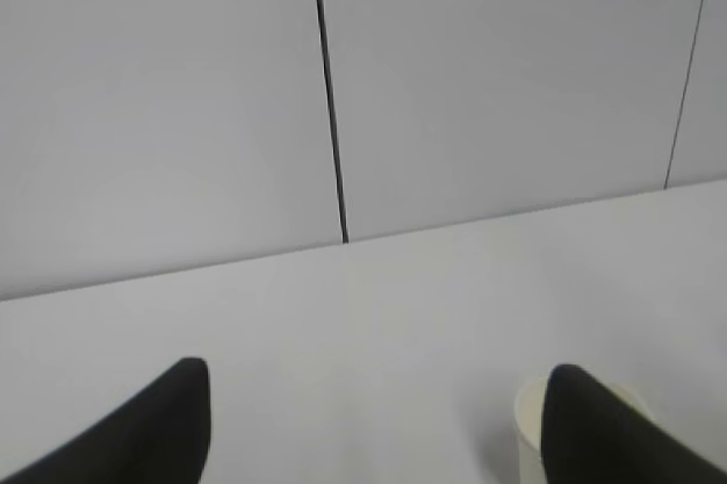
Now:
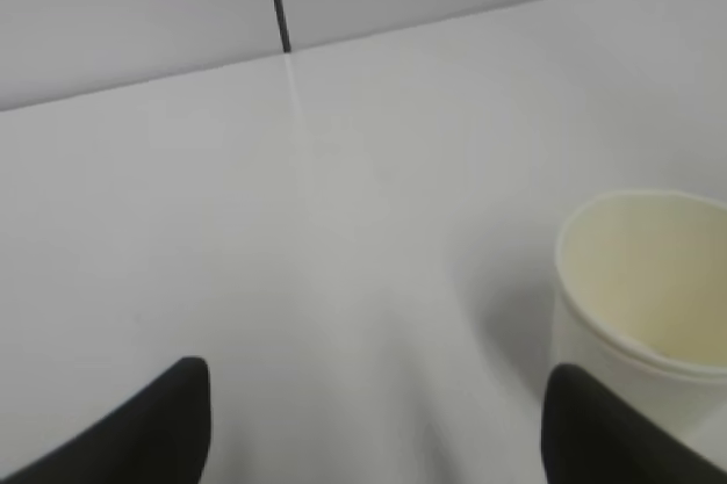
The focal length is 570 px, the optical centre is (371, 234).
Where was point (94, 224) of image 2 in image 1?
[211, 365]
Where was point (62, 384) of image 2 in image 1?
hidden
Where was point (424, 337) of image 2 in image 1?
[437, 456]
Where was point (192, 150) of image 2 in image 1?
[277, 314]
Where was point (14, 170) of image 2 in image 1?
[153, 323]
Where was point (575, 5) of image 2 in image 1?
[559, 215]
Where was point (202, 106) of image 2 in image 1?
[284, 281]
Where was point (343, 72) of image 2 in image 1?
[385, 259]
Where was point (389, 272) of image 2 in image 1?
[415, 410]
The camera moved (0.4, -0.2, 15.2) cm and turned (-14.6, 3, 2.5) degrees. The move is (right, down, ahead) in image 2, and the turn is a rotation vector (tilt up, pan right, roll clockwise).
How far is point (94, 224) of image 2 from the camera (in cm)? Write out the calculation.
Same point in image 1: (211, 365)
Lens distortion: small
With the camera's turn undone = (211, 365) rotated by (14.6, -3, -2.5) degrees = (186, 226)
Disparity in x = 186 - 94 = 92 px
Pixels from centre = 186 - 371 = -185 px
Depth = (focal length * move right - pixels from centre * move ahead) / disparity = (570 * 0.4 - (-185) * 15.2) / 92 = (228 - (-2812)) / 92 = 3040 / 92 = 33.0 cm
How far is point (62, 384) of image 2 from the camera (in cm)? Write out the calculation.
Same point in image 1: hidden, so can't triangulate
Estimated depth: about 25.8 cm
